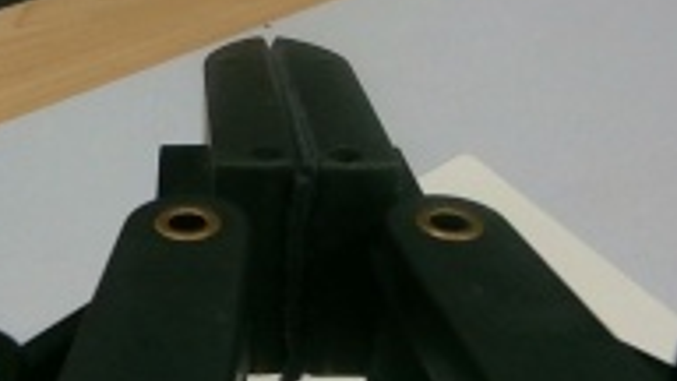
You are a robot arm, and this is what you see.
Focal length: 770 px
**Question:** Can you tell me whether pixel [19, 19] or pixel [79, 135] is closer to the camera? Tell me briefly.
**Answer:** Pixel [79, 135] sits closer.

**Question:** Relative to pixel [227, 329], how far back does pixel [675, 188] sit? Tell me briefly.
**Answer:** Close to 20.5 cm.

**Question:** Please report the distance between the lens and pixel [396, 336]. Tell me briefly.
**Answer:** Roughly 8.4 cm from the viewpoint.

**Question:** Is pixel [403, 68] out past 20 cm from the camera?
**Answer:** Yep.

